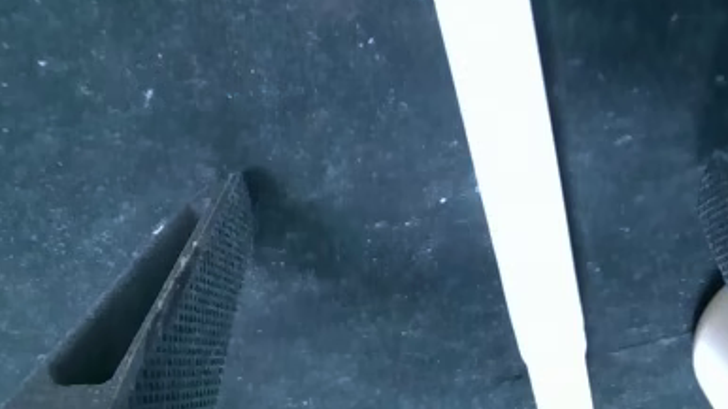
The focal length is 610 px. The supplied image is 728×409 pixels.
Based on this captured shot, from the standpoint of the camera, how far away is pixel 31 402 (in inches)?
2.98

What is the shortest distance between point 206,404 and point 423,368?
7.1cm

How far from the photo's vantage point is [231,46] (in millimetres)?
116

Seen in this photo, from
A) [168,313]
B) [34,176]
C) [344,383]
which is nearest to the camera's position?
[168,313]

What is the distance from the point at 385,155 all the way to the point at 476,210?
0.079ft

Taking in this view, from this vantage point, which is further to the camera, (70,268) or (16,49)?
(70,268)

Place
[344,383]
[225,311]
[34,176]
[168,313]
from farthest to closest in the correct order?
[344,383] > [34,176] > [225,311] > [168,313]

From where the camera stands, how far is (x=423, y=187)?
130mm

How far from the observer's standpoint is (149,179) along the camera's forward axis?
0.13m

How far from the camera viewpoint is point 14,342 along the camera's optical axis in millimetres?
154

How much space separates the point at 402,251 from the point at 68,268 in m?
0.07

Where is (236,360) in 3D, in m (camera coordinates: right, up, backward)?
(-0.031, -0.039, -0.156)

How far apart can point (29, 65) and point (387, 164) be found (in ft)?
0.23

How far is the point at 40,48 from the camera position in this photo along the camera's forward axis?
0.12 meters

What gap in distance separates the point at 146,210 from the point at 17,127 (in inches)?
1.11

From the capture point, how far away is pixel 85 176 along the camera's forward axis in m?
0.13

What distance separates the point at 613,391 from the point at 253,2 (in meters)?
0.13

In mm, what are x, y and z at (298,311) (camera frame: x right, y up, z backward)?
(-15, -26, -148)

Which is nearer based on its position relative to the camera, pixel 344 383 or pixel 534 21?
pixel 534 21

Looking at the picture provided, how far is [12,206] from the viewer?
135 mm

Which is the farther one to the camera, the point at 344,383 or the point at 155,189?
the point at 344,383

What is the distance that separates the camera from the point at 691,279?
0.466 ft

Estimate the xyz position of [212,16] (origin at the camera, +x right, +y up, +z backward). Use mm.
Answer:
(-27, 34, -114)
